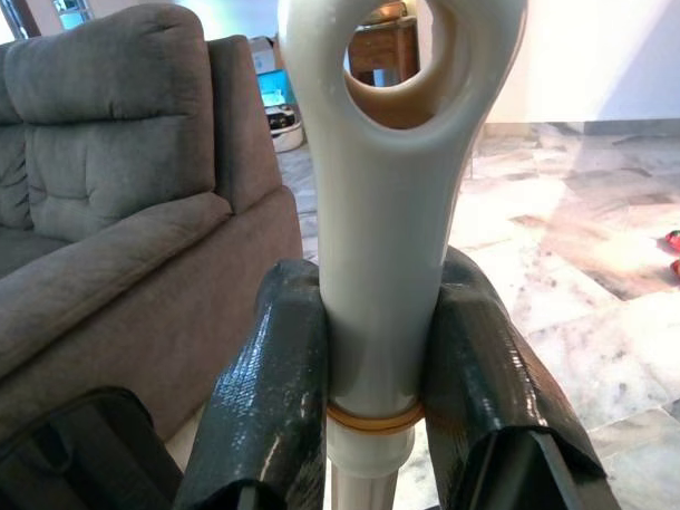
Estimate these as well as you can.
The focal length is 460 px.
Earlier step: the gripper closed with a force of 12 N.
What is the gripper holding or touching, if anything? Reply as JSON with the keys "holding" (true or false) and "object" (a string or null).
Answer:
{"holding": true, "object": "off-white plastic handle with a hole at the top"}
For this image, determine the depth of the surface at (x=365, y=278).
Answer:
7.0 cm
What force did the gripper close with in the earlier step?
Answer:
It closed with a force of 12 N.
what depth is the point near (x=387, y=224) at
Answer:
6.5 cm
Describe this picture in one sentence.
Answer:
A close-up view in a room with a marble-like floor and a greyish-brown sofa shows two dark gripper fingers on either side of a pale plastic handle with a hole in its end.
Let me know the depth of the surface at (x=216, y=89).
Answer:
96.2 cm
